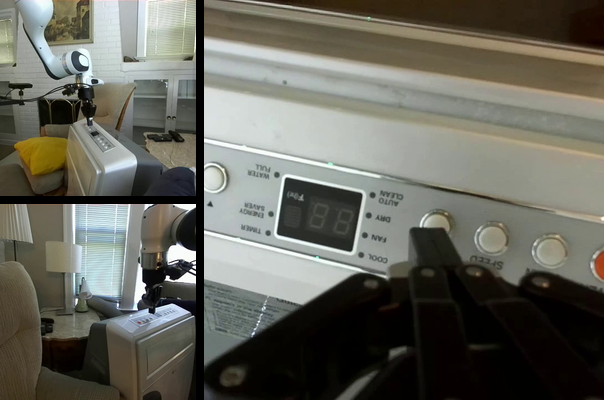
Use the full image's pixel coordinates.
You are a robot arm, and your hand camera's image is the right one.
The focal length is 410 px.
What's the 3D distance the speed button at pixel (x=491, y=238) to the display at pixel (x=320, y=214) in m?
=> 0.082
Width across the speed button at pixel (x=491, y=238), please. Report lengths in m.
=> 0.016
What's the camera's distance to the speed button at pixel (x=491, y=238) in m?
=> 0.188
